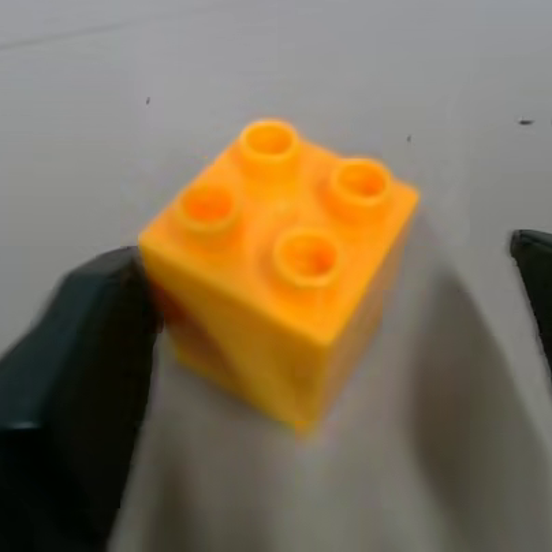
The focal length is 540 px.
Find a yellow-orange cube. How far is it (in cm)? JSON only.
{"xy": [272, 257], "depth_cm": 7.6}
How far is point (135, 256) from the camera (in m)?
0.09
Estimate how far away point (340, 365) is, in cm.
8.2
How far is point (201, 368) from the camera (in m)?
0.09
